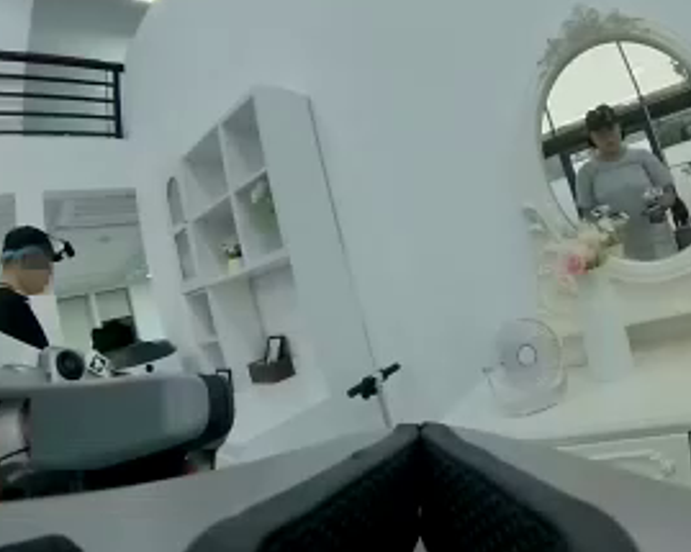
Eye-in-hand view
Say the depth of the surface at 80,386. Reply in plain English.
The surface at 80,386 sits about 0.124 m away.
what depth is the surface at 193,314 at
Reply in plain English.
That's 2.029 m.
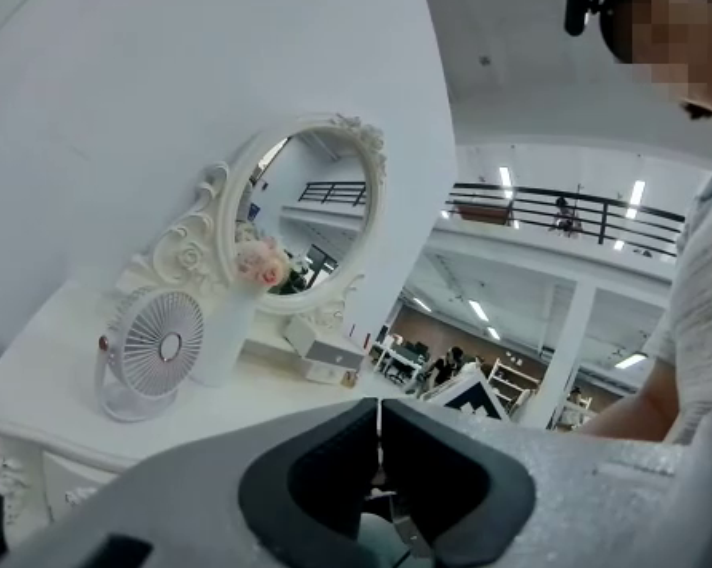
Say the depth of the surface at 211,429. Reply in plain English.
The surface at 211,429 sits about 0.321 m away.
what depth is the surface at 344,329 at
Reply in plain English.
That's 0.955 m.
